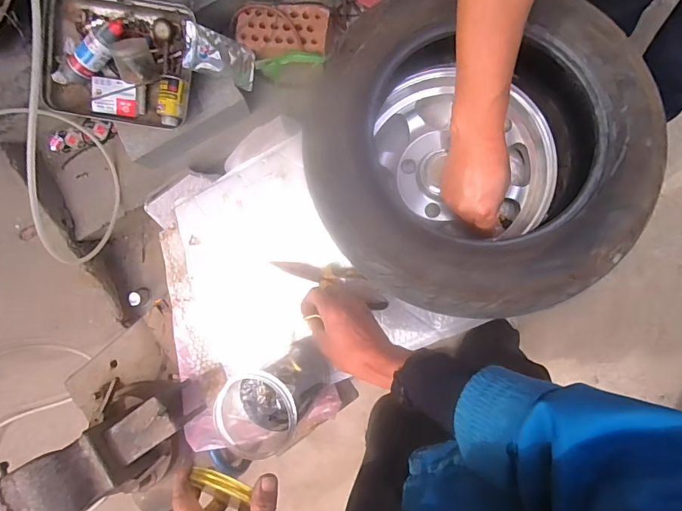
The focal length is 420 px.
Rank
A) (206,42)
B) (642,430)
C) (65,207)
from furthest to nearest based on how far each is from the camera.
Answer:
(65,207)
(206,42)
(642,430)

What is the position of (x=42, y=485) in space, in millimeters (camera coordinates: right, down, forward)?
(-379, 292, 533)

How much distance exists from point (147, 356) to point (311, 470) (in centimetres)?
93.8

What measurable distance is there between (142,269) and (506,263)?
3.825ft

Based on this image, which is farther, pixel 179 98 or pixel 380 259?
pixel 179 98

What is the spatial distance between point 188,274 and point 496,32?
0.56m

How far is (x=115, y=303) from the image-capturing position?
49.55 inches

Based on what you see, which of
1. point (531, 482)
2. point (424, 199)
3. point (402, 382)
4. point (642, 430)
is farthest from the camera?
point (424, 199)

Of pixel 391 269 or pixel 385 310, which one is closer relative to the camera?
pixel 391 269

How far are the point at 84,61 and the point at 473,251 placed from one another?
1.03 m

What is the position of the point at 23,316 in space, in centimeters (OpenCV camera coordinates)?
(-89.7, 17.2, 118.3)

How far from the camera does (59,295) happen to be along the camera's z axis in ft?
3.93

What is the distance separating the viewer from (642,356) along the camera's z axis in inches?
49.93

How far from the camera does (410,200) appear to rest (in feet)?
1.98

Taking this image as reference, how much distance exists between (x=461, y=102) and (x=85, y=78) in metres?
0.99

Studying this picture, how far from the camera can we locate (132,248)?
1326 millimetres

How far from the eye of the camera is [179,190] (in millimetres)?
1093

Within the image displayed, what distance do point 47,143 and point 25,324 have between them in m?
0.51

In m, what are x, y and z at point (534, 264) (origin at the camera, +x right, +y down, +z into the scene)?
(0.200, 0.009, 0.441)

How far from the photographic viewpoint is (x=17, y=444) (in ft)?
4.33

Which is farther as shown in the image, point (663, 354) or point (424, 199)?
point (663, 354)

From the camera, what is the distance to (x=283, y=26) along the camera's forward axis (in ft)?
3.46

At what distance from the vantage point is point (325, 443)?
56.91 inches
